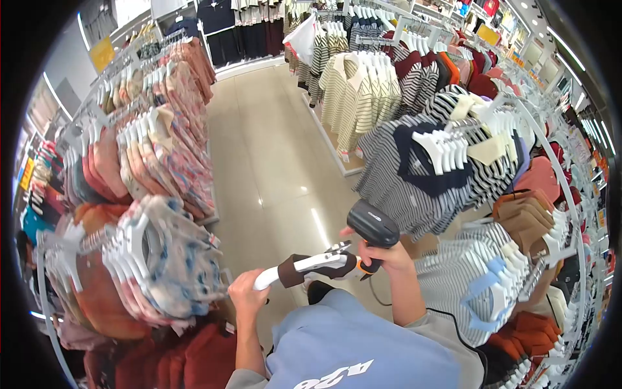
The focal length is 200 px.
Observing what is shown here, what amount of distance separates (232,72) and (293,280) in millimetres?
3082

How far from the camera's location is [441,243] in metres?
0.663

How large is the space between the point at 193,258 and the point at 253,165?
1179mm

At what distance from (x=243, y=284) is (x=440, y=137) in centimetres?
71.0

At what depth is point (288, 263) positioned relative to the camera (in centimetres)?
44.1

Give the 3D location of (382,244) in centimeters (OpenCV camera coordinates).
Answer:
(11.2, 7.0, 33.2)

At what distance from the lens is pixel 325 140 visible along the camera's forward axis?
1.947 meters

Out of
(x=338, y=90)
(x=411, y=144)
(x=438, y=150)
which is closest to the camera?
(x=438, y=150)

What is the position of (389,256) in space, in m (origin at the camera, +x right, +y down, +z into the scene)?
(0.131, 0.095, 0.339)

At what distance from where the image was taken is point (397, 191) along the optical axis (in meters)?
0.782

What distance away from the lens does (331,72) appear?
0.935 metres

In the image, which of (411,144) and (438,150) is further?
(411,144)

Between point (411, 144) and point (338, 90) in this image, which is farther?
point (338, 90)

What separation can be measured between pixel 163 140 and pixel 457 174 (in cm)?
111.7

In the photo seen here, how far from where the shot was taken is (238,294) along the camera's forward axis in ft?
1.263

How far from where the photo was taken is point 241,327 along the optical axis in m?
0.380

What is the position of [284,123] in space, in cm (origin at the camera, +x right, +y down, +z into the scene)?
(-35.1, -85.2, 197.9)

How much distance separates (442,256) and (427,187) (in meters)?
0.258

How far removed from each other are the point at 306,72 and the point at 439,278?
1.616 m

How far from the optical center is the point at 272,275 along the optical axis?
1.405 feet

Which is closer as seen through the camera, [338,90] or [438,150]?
[438,150]

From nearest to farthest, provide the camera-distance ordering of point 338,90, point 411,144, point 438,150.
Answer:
point 438,150, point 411,144, point 338,90

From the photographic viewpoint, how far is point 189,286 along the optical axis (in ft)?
1.806
